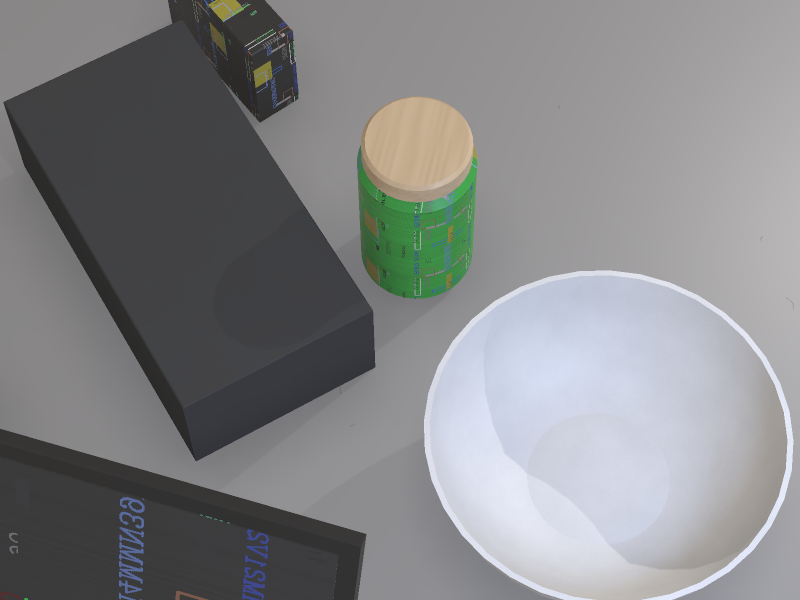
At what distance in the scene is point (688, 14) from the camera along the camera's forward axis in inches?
46.73

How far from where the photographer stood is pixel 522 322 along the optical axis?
103.8 cm

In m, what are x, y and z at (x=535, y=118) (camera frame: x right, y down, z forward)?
(0.080, -0.108, 1.152)

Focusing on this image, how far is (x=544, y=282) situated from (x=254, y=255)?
15.4 centimetres

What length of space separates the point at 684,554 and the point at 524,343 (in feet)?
0.462

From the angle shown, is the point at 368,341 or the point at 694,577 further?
the point at 368,341

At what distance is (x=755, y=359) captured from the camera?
1007 mm

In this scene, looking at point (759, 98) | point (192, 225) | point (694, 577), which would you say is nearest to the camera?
point (694, 577)

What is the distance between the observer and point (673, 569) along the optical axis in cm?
99.6

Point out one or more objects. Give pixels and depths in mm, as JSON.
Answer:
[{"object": "bowl", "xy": [608, 438], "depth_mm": 1048}]

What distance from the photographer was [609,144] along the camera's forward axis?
3.749ft

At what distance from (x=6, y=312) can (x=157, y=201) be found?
0.118 meters

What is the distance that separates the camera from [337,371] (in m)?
1.051

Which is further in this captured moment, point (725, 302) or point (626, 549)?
point (725, 302)

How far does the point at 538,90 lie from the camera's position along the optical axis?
45.72 inches

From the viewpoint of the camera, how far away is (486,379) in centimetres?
103.7

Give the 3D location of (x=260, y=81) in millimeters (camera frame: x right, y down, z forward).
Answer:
(-80, -126, 1117)
